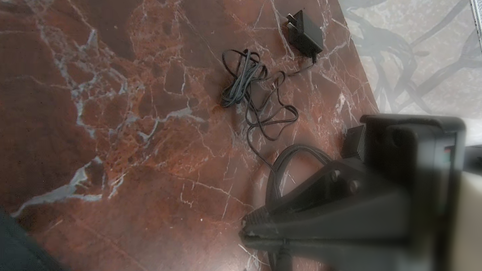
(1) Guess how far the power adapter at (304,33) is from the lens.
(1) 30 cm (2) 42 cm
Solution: 1
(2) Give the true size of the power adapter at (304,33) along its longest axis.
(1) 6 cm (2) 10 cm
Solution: 1
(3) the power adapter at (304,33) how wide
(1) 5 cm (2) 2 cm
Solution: 1
